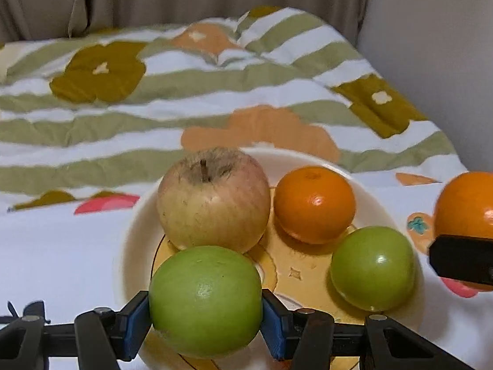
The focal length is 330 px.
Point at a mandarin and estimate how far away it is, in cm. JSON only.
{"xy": [313, 200], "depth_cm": 20.6}
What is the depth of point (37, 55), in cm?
80.9
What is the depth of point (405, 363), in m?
0.064
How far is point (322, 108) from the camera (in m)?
0.623
